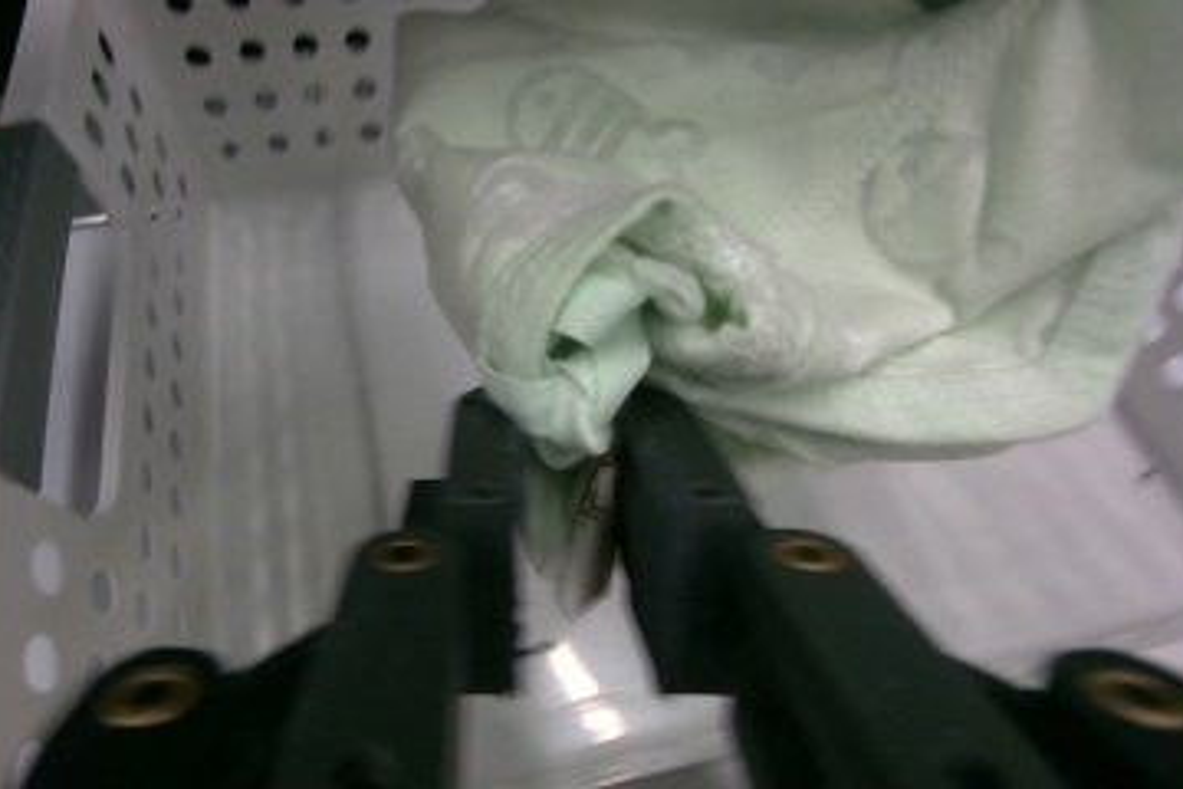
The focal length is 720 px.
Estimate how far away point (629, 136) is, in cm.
10.0
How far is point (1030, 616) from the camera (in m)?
0.180
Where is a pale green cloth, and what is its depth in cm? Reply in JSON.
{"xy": [796, 212], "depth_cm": 9.4}
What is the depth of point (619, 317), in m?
0.085
